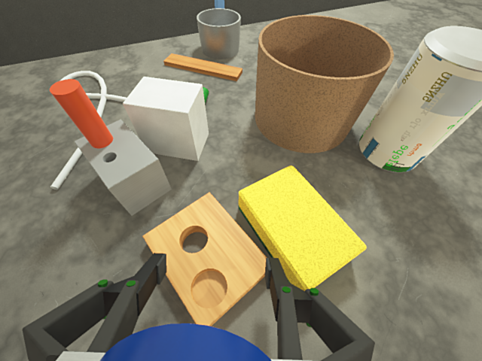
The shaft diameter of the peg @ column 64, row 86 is 1.9 cm.
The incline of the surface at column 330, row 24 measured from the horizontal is 89°.
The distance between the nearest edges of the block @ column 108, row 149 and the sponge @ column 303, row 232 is 7.2 cm.
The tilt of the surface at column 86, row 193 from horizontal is 0°.
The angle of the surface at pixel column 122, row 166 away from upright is 90°.
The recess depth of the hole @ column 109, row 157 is 0.9 cm.
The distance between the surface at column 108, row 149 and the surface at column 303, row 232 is 18.0 cm.
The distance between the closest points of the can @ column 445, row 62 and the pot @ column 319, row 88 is 1.2 cm.
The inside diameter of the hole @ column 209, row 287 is 2.7 cm.
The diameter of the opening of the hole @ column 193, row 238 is 2.4 cm.
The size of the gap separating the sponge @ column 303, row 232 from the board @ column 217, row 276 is 0.5 cm.
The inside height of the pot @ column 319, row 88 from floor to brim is 9.0 cm.
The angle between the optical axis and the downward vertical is 34°.
